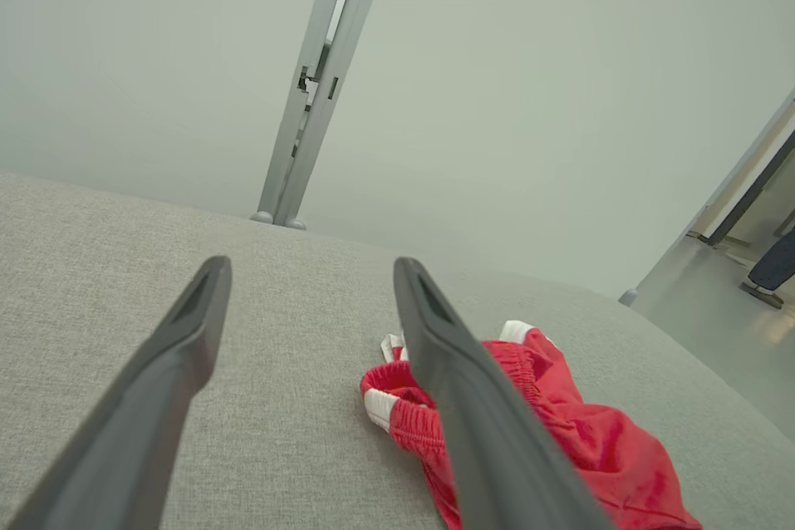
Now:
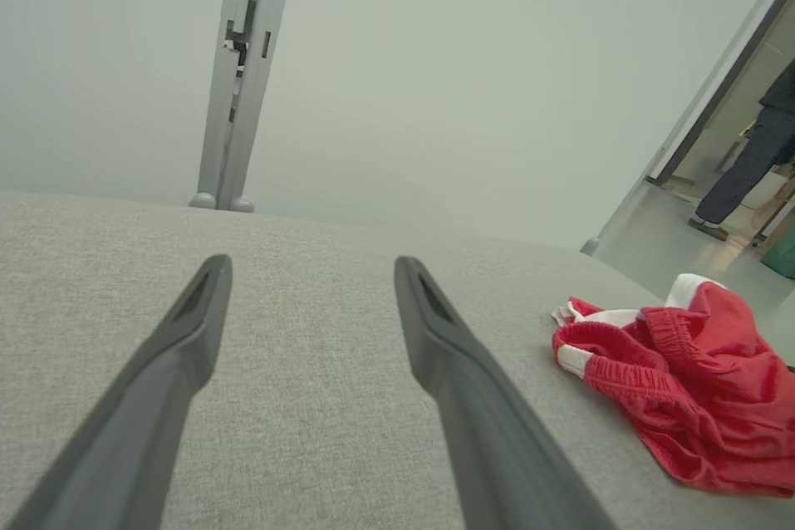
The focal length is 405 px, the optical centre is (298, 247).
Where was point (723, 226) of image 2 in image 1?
[779, 293]
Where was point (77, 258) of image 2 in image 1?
[184, 253]
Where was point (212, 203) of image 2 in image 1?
[269, 220]
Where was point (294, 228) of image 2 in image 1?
[349, 248]
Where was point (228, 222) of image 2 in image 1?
[295, 237]
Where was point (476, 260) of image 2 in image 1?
[509, 292]
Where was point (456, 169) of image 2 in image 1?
[497, 210]
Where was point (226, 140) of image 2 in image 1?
[288, 167]
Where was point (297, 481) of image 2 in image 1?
[353, 432]
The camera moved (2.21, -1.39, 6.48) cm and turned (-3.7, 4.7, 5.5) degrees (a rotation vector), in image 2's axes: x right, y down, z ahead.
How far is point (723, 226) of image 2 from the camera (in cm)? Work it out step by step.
Same point in image 1: (779, 293)
Lens distortion: too large to triangulate
Estimated depth ≈ 252.5 cm
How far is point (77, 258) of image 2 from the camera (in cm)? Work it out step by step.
Same point in image 1: (184, 253)
Lens distortion: small
With the camera's turn undone = (184, 253) rotated by (3.7, -4.7, -5.5) degrees = (147, 239)
Shift in x = 147 − 77 = 70 px
Pixels from centre = 147 − 298 = -151 px
Depth = (focal length × move right − pixels from centre × move ahead) ÷ shift = (405 × 2.21 − (-151) × 6.48) ÷ 70 = (895.05 − (-978.48)) ÷ 70 = 1873.53 ÷ 70 = 26.8 cm
